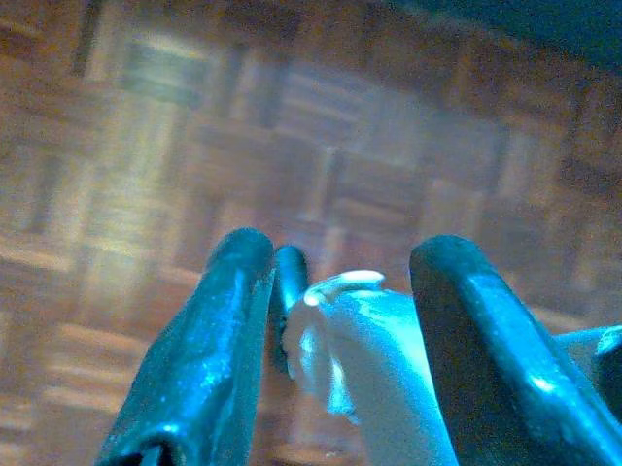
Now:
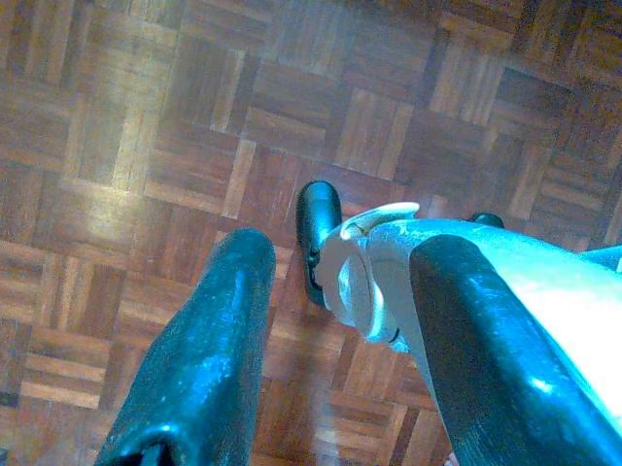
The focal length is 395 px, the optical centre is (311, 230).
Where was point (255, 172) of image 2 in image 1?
[340, 257]
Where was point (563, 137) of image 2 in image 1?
[612, 216]
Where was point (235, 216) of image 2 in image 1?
hidden
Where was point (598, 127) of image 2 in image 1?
out of view
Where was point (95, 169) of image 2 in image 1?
[189, 258]
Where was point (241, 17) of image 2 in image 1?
[329, 117]
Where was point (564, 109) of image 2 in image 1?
[612, 192]
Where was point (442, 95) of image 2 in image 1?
[507, 183]
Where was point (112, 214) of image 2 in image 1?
hidden
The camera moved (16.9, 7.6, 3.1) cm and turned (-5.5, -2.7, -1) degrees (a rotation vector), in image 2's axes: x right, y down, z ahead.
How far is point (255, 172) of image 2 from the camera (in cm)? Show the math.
In image 1: (340, 257)
Lens distortion: small
Corrected for the turn = (340, 257) rotated by (5.5, 2.7, 1) degrees = (359, 220)
Disparity in x = 359 − 255 = 104 px
Pixels from centre = 359 − 311 = 48 px
Depth = (focal length × move right − pixels from centre × move ahead) / disparity = (395 × 16.9 − 48 × 3.1) / 104 = (6675.5 − 148.8) / 104 = 6526.7 / 104 = 62.8 cm
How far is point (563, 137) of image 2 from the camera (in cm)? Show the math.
In image 1: (612, 216)
Lens distortion: small
Corrected for the turn = (612, 216) rotated by (5.5, 2.7, 1) degrees = (646, 182)
Disparity in x = 646 − 563 = 83 px
Pixels from centre = 646 − 311 = 335 px
Depth = (focal length × move right − pixels from centre × move ahead) / disparity = (395 × 16.9 − 335 × 3.1) / 83 = (6675.5 − 1038.5) / 83 = 5637 / 83 = 67.9 cm
